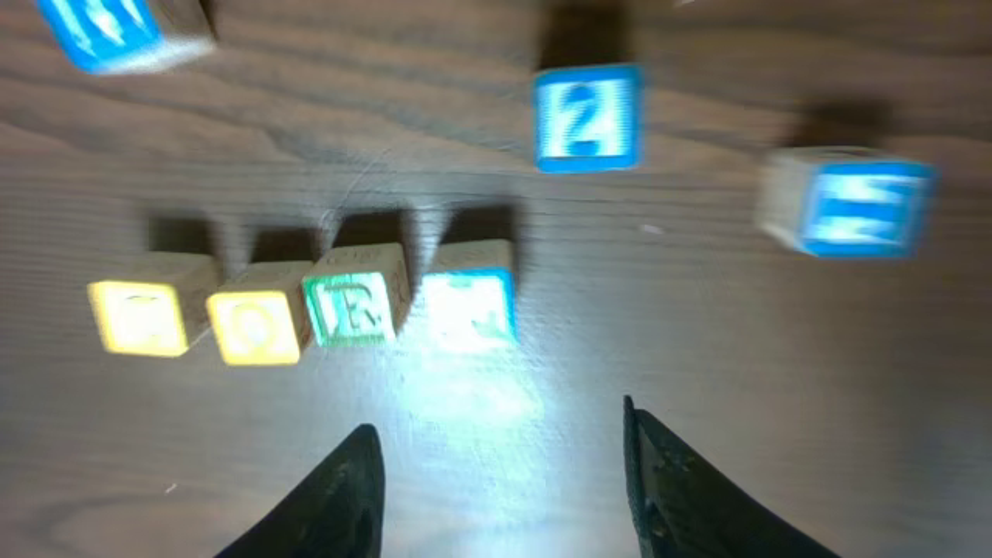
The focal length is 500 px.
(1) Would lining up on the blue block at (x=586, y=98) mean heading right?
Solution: yep
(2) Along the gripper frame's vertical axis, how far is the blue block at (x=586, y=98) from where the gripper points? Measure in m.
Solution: up 0.057 meters
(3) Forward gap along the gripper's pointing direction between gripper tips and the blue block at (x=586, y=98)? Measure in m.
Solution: 0.086 meters
